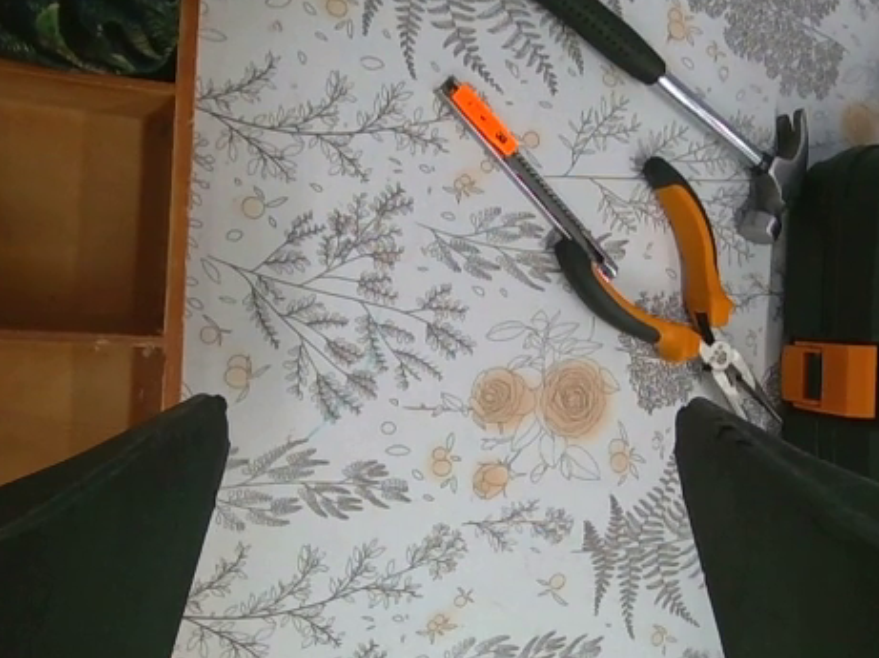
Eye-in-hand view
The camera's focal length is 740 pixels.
<question>To get the wooden tray @ (23, 279) centred in the shot as soon as possible, should the camera turn left or right?</question>
<answer>left</answer>
<question>Is the claim 'the wooden tray @ (23, 279) is not on the left side of the photo' correct?</question>
<answer>no</answer>
